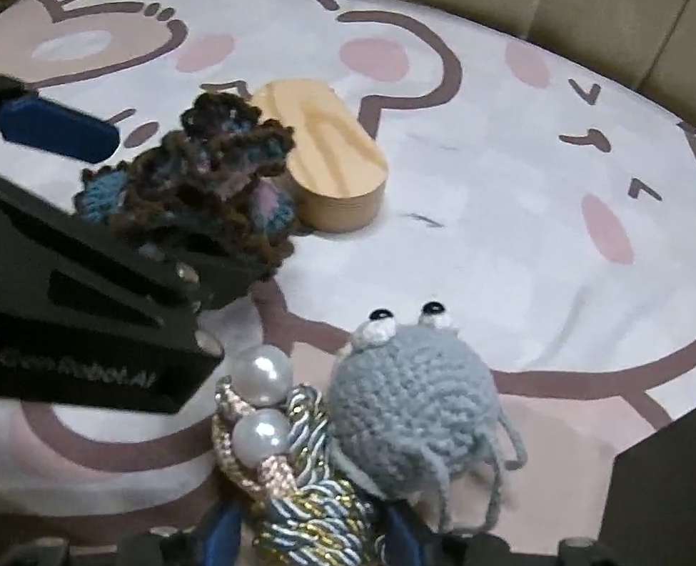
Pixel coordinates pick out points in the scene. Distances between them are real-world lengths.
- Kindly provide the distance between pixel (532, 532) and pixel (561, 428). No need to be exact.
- About 4 centimetres.
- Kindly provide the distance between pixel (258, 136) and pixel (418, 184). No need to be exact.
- About 11 centimetres.
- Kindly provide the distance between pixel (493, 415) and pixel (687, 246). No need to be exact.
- About 21 centimetres.
